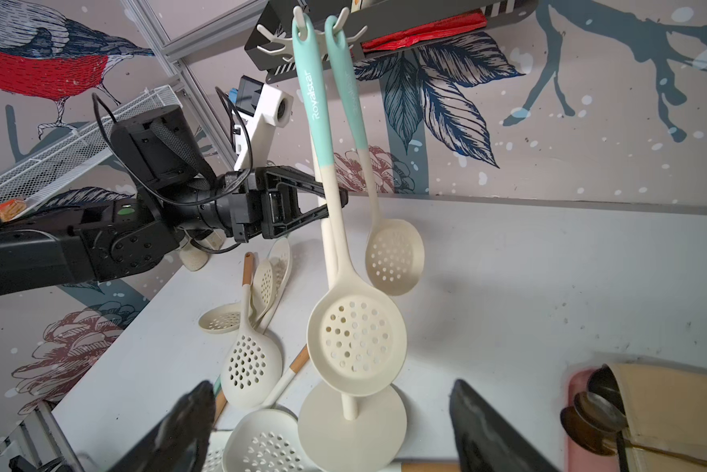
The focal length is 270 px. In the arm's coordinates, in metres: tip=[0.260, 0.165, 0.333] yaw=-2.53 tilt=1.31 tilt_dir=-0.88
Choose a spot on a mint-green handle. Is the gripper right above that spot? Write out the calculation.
Mint-green handle: pixel (307, 57)
Going straight down, the gripper lands: below the image
Offset right in the image ≈ -0.001 m
Offset up in the image ≈ 0.204 m
Image right, in the arm's axes = (cos(yaw), sin(yaw)) = (cos(-2.53), sin(-2.53)) = (-0.819, -0.574)
Image up, in the arm's axes = (-sin(yaw), cos(yaw)) = (0.574, -0.819)
Move = offset right × image right + offset up × image up = -0.001 × (-0.819, -0.574) + 0.204 × (0.574, -0.819) = (0.118, -0.167) m
Target = tip + move = (0.260, 0.165) + (0.118, -0.167) = (0.378, -0.002) m
Distance to move = √(0.118² + (-0.167)²) = 0.204 m
Lined up (within 0.02 m)? 0.204 ≥ 0.02, so no
